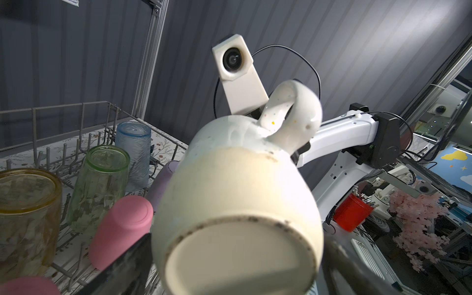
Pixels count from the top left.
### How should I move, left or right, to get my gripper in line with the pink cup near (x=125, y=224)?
left

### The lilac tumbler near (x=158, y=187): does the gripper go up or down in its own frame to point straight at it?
down

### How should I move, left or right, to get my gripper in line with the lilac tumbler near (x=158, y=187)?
left

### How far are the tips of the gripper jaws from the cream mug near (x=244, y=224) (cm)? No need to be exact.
4 cm

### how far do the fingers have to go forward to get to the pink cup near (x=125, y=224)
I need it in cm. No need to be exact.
11 cm

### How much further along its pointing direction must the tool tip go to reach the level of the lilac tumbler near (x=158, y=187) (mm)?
235 mm

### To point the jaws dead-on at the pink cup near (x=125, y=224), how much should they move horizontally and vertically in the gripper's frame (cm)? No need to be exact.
left 16 cm; down 12 cm

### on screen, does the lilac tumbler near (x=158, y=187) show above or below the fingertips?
above

